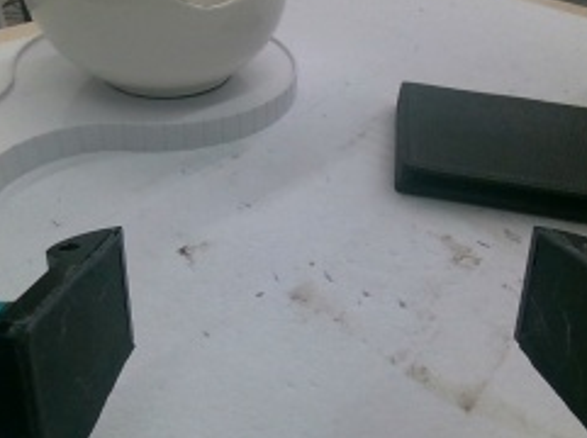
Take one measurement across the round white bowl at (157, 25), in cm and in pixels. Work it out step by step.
True span ≈ 10.9 cm
Opposite edges: (45, 29), (271, 29)
Apparent span = 271 - 45 = 226 px
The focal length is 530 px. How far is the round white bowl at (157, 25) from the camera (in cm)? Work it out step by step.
Depth = focal length × true span / apparent span = 530 × 10.9 / 226 = 25.6 cm
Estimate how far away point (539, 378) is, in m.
0.18
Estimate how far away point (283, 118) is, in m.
0.31
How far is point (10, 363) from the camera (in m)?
0.07
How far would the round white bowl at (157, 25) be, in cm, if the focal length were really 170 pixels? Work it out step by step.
Depth = focal length × true span / apparent span = 170 × 10.9 / 226 = 8.2 cm
